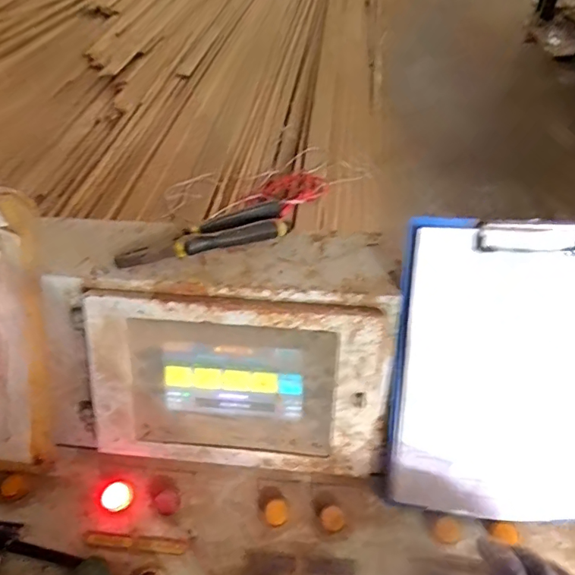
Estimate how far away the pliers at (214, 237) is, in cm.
51.4
